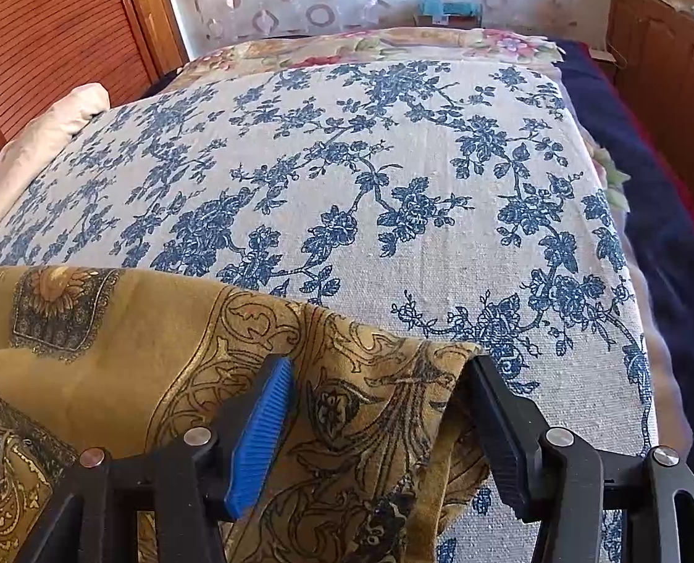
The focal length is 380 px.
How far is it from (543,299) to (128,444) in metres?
0.164

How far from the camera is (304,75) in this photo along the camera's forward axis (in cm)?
28.8

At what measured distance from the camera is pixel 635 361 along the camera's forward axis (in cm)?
11.3

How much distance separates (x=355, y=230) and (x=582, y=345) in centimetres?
11.0

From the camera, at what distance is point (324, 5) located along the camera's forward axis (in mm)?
1583

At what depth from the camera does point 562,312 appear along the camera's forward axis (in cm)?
13.2

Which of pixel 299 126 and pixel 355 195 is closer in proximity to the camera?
pixel 355 195

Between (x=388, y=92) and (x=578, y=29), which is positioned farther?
(x=578, y=29)

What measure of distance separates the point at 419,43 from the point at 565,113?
101.7 cm

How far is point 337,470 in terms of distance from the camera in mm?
94

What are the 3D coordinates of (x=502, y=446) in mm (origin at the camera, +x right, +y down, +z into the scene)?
(35, 38, 76)

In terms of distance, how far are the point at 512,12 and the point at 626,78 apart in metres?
0.642

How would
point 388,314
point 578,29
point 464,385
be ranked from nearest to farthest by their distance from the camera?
point 464,385
point 388,314
point 578,29

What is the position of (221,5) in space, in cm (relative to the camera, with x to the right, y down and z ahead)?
(-73.3, -149.9, 161.1)

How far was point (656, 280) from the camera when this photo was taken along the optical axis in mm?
392

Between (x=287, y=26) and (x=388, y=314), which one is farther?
(x=287, y=26)

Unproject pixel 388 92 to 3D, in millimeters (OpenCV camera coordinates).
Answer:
(27, -134, 246)

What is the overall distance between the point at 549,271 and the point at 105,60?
4.425ft

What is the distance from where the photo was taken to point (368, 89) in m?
0.253

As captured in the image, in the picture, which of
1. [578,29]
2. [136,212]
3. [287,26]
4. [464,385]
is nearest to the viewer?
[464,385]

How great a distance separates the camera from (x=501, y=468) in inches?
2.97

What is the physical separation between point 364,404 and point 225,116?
9.94 inches

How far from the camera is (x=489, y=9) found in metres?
1.411
